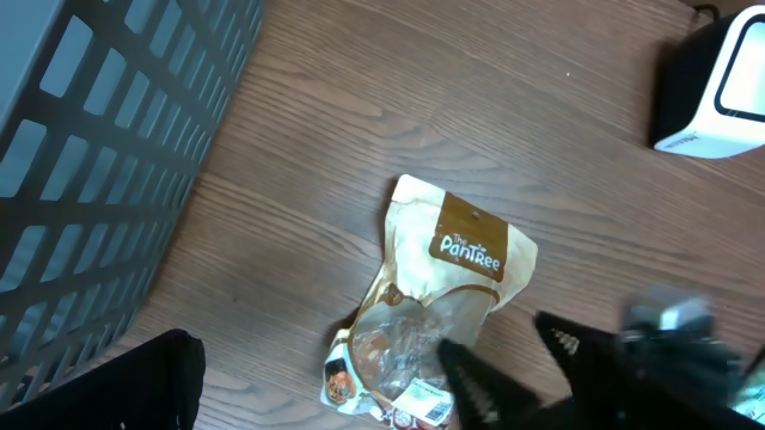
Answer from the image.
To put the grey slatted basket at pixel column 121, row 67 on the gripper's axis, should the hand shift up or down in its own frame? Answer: Up.
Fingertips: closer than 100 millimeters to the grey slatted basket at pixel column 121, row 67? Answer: No.
